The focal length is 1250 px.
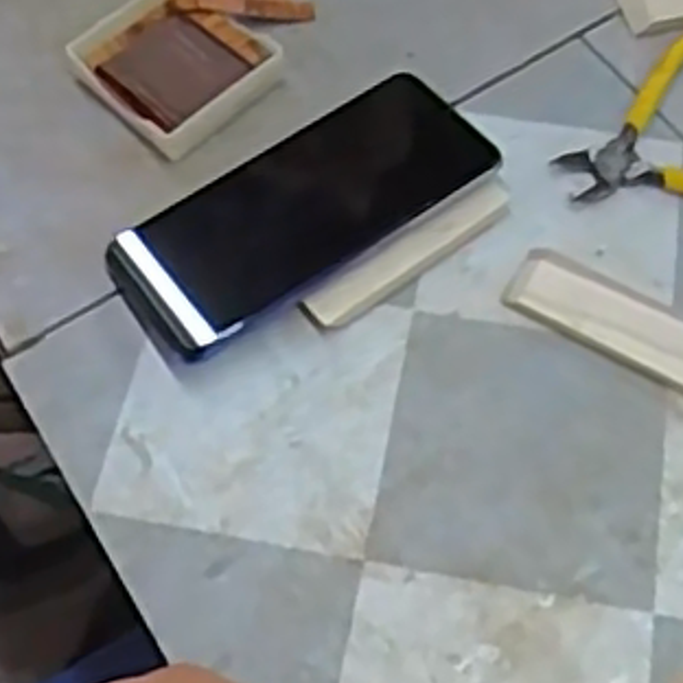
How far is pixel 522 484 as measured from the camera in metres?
0.48

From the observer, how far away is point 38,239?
53.6 cm

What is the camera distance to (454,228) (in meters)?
0.52

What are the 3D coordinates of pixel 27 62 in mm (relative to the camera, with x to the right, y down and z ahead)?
(-148, -131, 579)

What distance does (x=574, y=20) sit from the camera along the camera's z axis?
0.58 meters

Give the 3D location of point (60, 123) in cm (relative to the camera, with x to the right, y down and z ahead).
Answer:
(-13.0, -10.1, 57.2)

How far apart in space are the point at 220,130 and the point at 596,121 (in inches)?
6.67

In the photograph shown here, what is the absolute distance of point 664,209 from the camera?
53.0 centimetres

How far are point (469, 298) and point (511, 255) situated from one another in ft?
0.09

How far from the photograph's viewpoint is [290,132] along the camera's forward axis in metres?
0.56

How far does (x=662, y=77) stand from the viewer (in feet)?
1.83

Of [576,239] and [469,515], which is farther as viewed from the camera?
[576,239]

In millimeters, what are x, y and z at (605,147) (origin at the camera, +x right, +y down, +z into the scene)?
(116, -85, 539)

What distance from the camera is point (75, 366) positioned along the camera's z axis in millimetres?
510

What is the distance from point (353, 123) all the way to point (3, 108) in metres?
0.16

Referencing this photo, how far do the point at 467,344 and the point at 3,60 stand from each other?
256mm

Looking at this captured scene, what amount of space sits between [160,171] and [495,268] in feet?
0.50

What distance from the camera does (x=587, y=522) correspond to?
0.47 metres

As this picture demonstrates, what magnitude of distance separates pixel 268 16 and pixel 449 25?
0.09 metres
